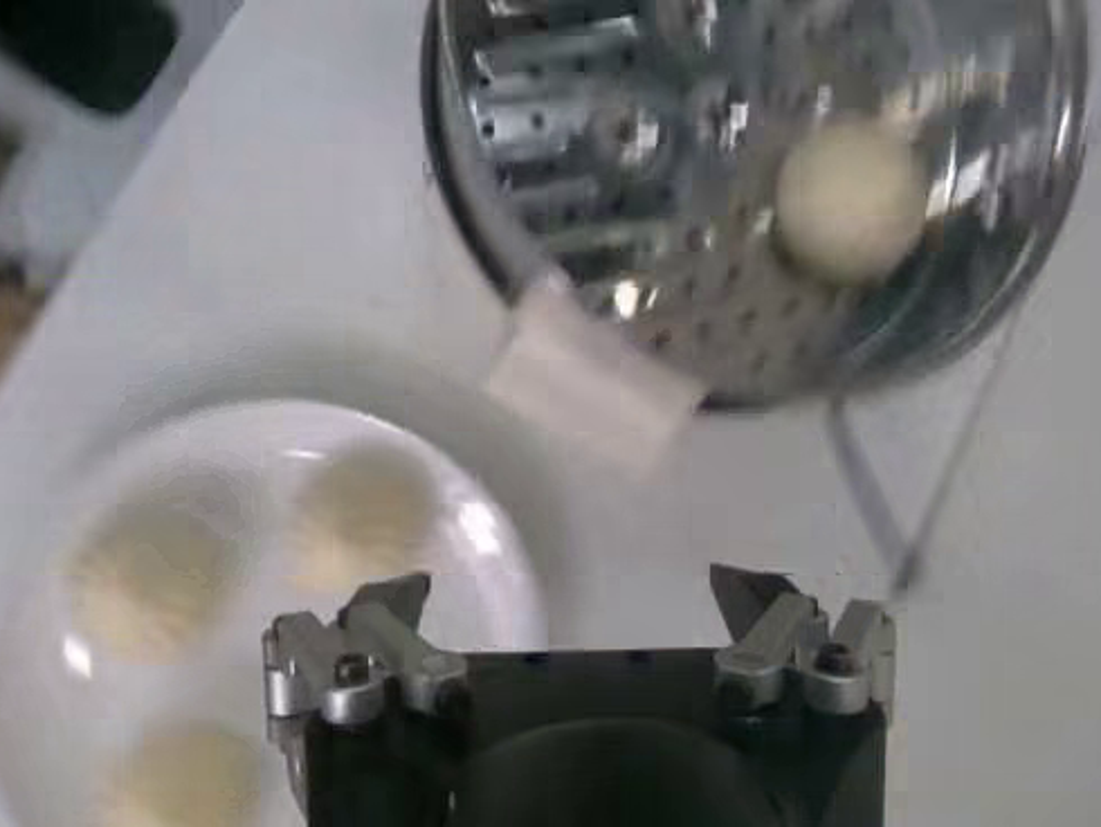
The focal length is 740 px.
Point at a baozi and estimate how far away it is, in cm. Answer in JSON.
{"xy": [848, 196], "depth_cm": 34.2}
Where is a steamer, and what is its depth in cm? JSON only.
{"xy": [571, 133], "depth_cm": 35.4}
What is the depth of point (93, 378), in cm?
43.8
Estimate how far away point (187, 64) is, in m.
0.93
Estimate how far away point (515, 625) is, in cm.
47.3
